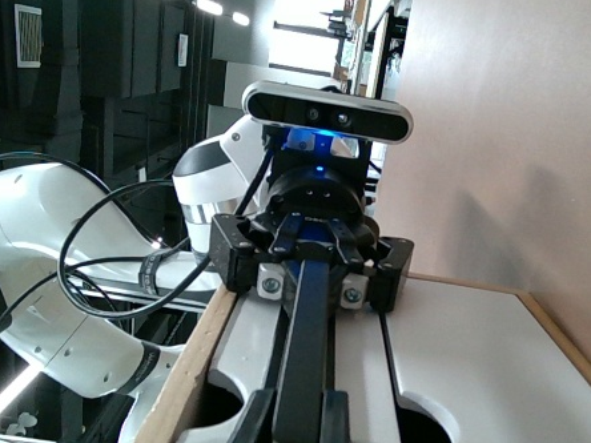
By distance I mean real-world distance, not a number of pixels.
distance point (356, 281) and point (290, 150)
10.9 centimeters or so.

Range to point (422, 402)?
Point (422, 402) sits about 21.8 centimeters away.

Please determine how far apart point (422, 402) and point (17, 442) are.
I get 196.4 centimeters.

Give the depth of point (290, 150) relative to the camera.
I'd say 33.3 centimeters.

Which has the lower depth value, point (534, 381) or point (17, 442)?
I'd say point (534, 381).

What distance separates point (233, 284) from the camera?
Its depth is about 27.4 centimeters.

Point (356, 281) and point (525, 258): which is further from the camera?
Point (525, 258), I'd say.

If you measured straight from point (525, 258) to point (233, 284) with a ruler, what would you get?
The distance is about 23.3 centimeters.

